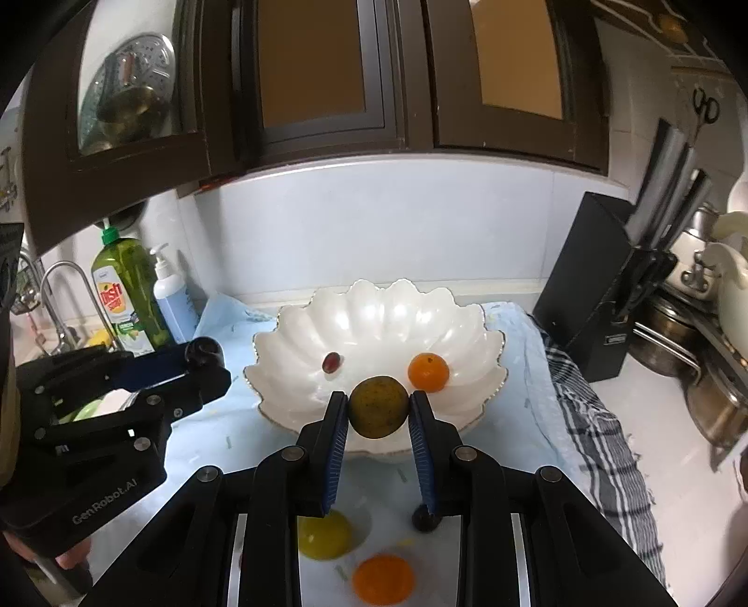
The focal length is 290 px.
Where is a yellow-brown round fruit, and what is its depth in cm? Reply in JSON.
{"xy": [377, 403], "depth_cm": 11.3}
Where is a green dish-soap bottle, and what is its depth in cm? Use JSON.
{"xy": [136, 323], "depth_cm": 35.5}
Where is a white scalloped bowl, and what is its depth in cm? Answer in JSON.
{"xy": [375, 327], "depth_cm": 41.9}
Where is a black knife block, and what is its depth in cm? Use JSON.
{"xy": [593, 277], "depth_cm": 26.7}
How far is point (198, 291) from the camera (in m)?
0.452
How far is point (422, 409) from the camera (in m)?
0.103
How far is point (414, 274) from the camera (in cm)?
44.2
